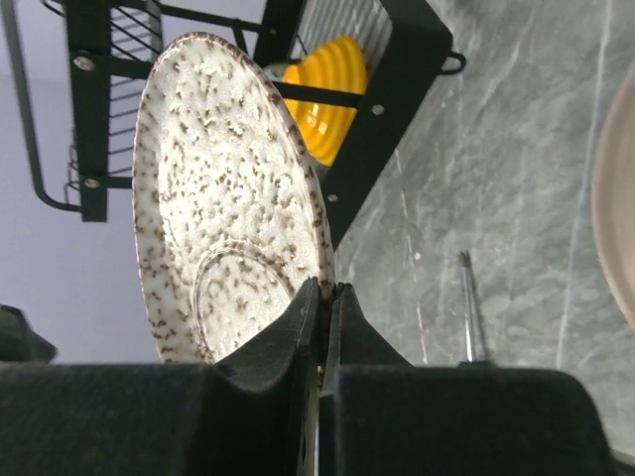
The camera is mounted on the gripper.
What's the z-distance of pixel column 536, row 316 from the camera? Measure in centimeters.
24.6 centimeters
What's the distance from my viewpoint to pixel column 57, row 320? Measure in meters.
0.751 meters
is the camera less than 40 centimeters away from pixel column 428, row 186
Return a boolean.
True
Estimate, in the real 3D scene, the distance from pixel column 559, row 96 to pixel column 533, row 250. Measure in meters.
0.089 meters
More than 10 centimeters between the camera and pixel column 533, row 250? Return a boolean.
True
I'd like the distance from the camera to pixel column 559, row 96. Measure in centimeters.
23.2 centimeters
